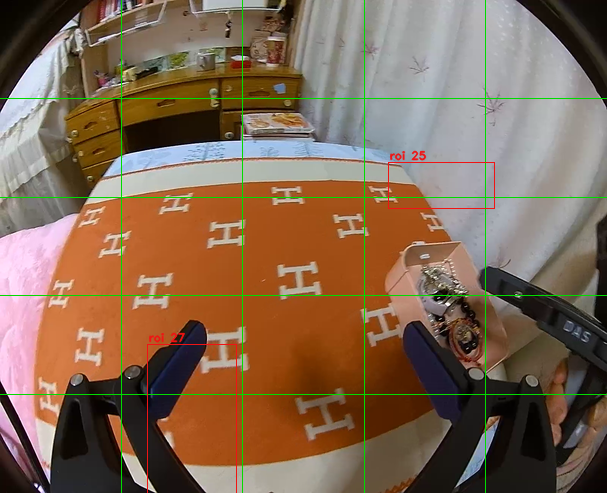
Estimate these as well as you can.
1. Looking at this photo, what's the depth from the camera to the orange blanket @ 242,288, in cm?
About 25.0 centimetres.
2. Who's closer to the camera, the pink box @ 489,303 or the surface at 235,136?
The pink box @ 489,303.
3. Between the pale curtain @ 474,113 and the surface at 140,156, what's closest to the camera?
The pale curtain @ 474,113.
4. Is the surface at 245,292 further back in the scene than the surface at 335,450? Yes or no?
Yes.
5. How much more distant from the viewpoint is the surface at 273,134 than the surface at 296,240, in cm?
About 44.3 centimetres.
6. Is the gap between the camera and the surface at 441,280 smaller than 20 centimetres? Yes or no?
No.
